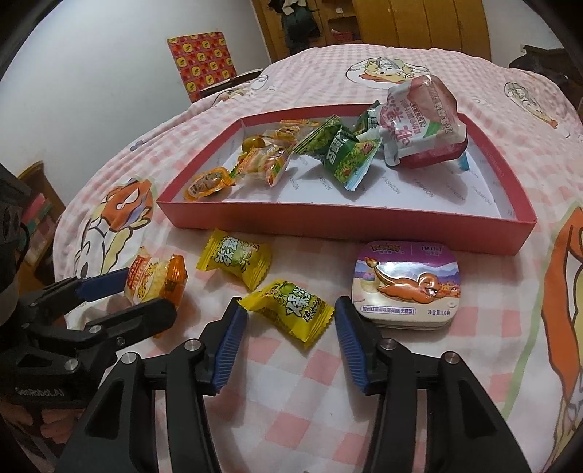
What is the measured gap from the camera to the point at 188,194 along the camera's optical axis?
7.67 inches

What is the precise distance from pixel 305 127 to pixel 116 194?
11.53 inches

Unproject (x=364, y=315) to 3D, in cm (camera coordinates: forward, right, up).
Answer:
(10.2, 3.5, -3.5)

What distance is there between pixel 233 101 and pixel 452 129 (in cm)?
58.9

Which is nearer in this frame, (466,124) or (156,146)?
(466,124)

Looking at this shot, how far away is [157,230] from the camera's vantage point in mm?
200

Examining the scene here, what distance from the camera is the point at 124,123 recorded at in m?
1.14

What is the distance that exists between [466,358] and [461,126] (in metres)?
0.16

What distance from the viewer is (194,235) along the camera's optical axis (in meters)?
0.18

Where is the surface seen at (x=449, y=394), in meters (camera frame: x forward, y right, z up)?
(0.046, 0.050, -0.048)

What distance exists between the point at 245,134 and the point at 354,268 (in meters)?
0.24

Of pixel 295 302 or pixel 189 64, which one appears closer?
pixel 295 302

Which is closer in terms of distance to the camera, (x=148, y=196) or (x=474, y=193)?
(x=474, y=193)

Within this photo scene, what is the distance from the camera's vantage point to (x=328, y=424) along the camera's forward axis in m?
0.08

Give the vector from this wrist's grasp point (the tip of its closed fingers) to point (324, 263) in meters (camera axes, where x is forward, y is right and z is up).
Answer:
(0.006, 0.018, 0.025)

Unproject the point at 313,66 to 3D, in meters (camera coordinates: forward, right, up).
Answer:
(0.572, 0.071, 0.596)

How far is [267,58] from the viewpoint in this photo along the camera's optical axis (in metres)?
2.52

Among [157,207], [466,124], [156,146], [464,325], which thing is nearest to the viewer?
[464,325]

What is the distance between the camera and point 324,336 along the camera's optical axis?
11.0cm

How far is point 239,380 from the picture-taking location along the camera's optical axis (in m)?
0.10

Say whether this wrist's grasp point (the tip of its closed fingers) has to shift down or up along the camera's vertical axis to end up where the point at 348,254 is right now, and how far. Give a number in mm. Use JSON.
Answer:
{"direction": "up", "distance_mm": 30}

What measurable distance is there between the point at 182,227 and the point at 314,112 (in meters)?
0.19

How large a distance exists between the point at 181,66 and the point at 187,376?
2.34 metres

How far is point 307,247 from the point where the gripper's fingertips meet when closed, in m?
0.04

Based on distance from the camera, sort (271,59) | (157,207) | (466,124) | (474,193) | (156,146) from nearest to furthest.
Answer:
1. (474,193)
2. (466,124)
3. (157,207)
4. (156,146)
5. (271,59)

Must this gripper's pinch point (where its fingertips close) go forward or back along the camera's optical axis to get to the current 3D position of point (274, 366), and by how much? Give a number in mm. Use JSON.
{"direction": "back", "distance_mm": 23}

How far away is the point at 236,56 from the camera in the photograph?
6.462 feet
